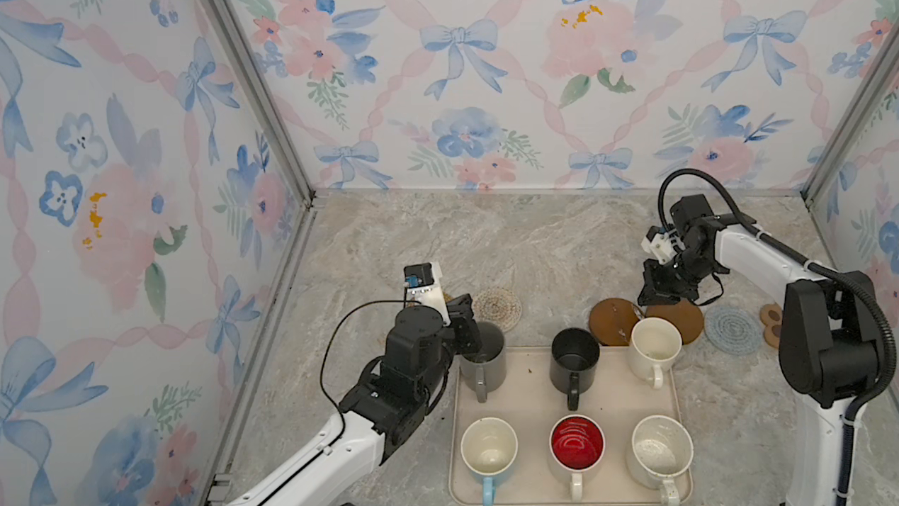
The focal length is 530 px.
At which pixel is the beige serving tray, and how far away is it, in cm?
(618, 399), 91.8 cm
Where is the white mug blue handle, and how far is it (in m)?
(489, 447), 0.844 m
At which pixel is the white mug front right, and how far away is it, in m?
(661, 447), 0.853 m
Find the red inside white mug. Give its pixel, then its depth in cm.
(577, 441), 85.4 cm
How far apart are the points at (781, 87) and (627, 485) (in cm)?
80.8
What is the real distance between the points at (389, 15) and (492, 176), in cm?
41.6
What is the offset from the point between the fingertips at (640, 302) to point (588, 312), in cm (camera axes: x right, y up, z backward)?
-9.6, -2.3, -2.6
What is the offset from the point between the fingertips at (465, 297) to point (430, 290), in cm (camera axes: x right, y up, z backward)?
-3.6, 2.0, 10.8
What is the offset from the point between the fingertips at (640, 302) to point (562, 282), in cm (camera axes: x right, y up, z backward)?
-14.4, 3.3, -7.3
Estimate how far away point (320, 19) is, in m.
0.946
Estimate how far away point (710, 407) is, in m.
0.913
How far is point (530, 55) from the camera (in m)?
1.011
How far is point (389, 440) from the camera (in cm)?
59.0
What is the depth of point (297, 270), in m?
1.117
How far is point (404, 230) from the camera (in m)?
1.163
